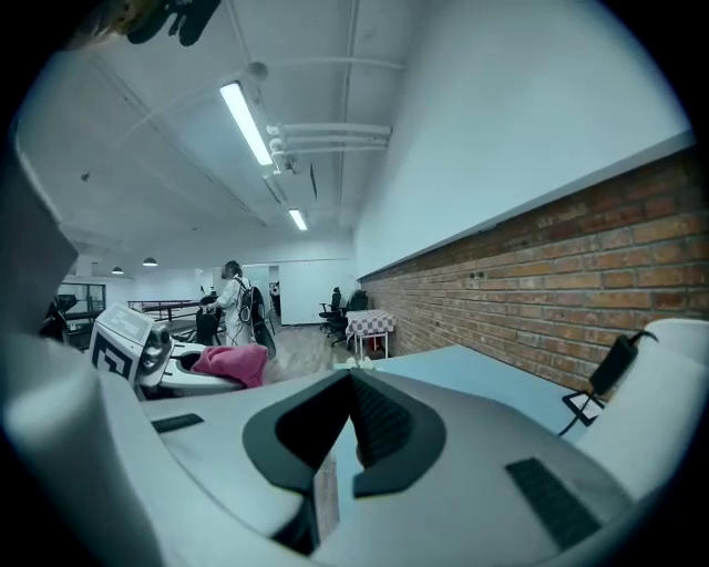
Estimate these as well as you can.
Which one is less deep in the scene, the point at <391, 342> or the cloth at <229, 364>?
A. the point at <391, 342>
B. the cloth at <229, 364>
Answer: B
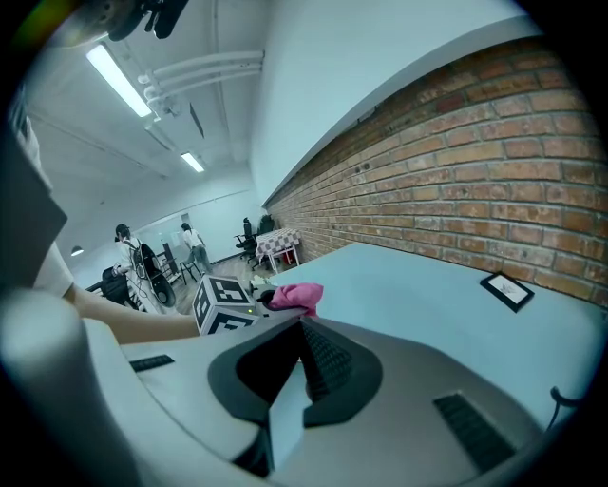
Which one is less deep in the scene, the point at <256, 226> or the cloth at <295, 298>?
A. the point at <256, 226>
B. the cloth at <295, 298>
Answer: B
